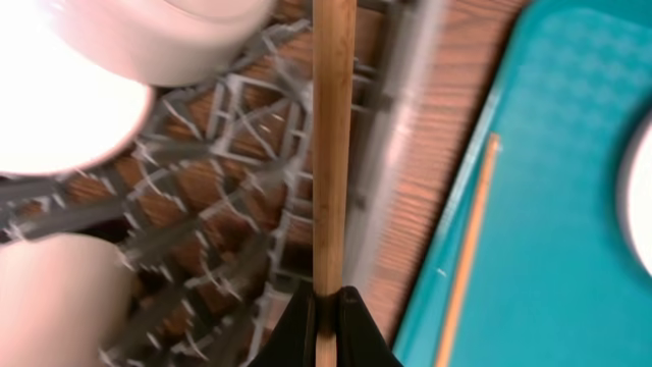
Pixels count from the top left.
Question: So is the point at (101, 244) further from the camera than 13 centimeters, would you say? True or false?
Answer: true

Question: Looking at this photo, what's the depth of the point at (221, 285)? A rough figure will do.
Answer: 25 centimeters

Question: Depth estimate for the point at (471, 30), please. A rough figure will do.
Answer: 23 centimeters

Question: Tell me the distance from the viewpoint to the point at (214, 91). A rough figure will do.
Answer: 23 centimeters

